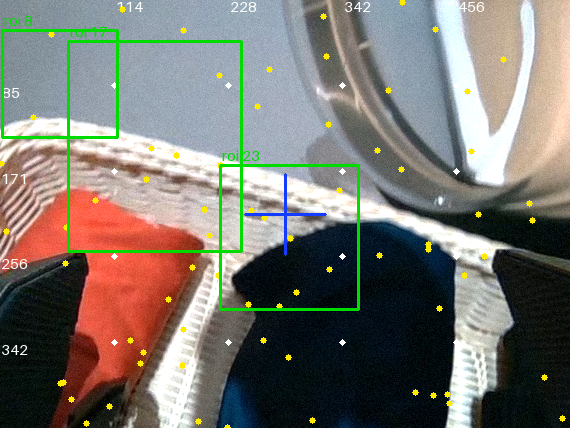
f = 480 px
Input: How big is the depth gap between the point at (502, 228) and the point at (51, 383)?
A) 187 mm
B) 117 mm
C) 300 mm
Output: A
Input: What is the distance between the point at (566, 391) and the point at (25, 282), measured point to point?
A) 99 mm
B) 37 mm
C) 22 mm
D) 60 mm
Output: A
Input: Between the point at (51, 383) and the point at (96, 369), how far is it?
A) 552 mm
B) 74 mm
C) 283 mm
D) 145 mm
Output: D
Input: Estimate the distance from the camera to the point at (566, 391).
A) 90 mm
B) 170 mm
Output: A
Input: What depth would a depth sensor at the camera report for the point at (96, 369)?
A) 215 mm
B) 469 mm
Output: A
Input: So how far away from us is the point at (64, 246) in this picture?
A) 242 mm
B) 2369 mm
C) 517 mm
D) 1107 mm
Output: A
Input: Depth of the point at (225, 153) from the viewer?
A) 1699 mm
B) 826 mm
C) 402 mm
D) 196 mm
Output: B
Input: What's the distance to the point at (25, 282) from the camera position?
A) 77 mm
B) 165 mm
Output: A
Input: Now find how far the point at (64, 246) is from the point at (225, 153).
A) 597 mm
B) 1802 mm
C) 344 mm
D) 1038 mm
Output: A
